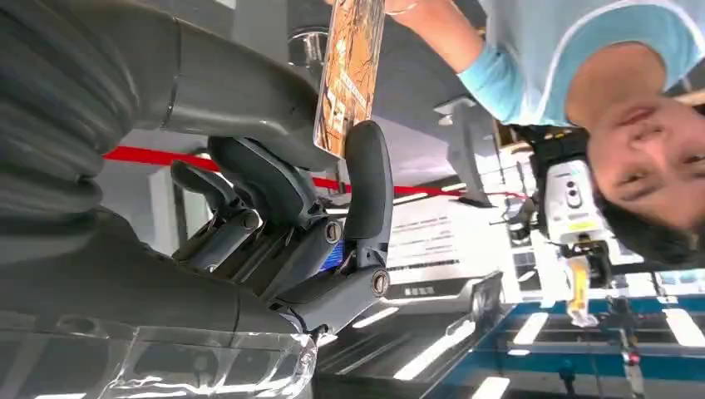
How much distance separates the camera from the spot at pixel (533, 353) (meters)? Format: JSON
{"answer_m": 4.18}

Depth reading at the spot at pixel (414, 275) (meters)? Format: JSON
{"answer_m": 7.97}

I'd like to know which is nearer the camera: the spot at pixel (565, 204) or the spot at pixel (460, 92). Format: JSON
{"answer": "spot at pixel (565, 204)"}

